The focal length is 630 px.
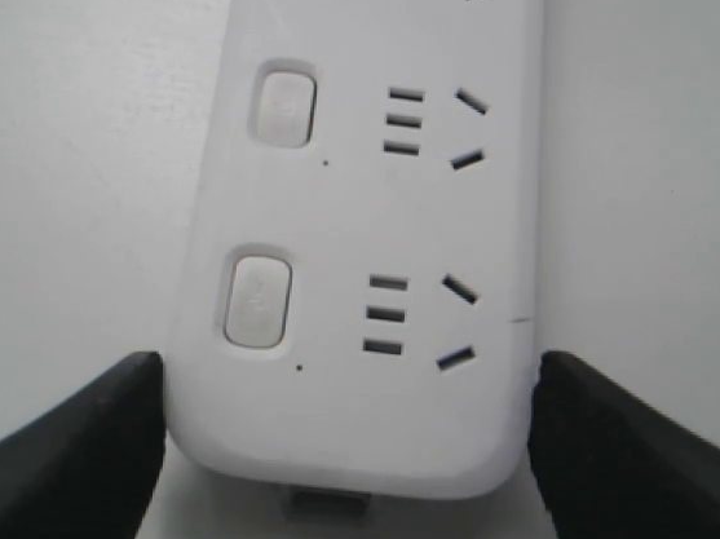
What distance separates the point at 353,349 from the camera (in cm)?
12.2

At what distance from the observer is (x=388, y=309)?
0.125 m

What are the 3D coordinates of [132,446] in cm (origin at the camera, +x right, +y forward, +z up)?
(-3.7, 10.5, -2.9)

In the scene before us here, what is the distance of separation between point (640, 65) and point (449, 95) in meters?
0.075

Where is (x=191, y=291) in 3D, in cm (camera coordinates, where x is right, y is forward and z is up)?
(-3.3, 12.4, -0.4)

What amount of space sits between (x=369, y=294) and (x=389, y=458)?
0.101 feet

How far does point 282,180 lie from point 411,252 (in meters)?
0.031

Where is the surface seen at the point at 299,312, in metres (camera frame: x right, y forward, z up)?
(-0.012, 0.124, -0.008)

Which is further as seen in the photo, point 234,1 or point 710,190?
point 710,190

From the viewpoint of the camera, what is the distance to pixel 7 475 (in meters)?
0.079

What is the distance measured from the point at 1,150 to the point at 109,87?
0.031 m

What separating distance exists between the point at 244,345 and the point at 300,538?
0.049 m

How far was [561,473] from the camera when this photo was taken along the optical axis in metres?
0.112

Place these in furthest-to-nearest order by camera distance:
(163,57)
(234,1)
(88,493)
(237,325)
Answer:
(163,57) → (234,1) → (237,325) → (88,493)

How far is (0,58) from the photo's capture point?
0.166 meters

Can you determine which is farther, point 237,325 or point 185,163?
point 185,163

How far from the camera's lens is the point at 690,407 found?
0.157m

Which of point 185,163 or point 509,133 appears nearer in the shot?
point 509,133

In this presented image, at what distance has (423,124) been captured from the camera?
0.137m

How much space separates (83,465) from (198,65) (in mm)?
115

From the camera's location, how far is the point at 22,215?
0.155 m

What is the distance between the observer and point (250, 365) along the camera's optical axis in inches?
4.72

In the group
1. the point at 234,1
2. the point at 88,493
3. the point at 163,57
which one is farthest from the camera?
the point at 163,57
